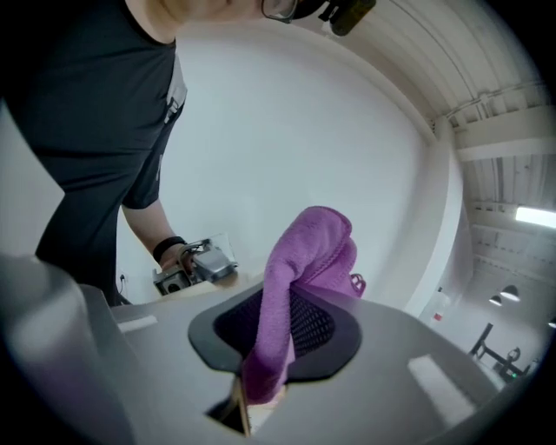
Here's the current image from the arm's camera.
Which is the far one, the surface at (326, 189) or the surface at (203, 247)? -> Farther: the surface at (326, 189)
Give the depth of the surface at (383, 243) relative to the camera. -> I'd estimate 791 mm.
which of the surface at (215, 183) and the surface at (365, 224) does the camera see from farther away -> The farther one is the surface at (365, 224).
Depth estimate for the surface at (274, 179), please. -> I'd estimate 635 mm.
